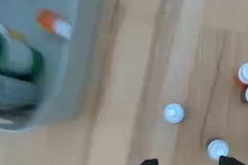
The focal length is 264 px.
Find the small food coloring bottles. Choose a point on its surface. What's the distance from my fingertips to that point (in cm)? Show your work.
Where the fingertips would meet: at (186, 164), depth ≈ 11.0 cm
Small food coloring bottles: at (216, 148), depth ≈ 22.7 cm
Ahead = object depth - fingertip depth = 22.7 - 11.0 = 11.7 cm
Right of the fingertips ≈ 3.7 cm
Down from the fingertips ≈ 0.7 cm
Total distance = sqrt(ahead^2 + right^2 + down^2) = sqrt(11.7^2 + 3.7^2 + 0.7^2) = 12.3 cm
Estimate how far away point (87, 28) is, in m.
0.276
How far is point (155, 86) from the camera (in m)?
0.268
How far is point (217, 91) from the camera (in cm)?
26.0
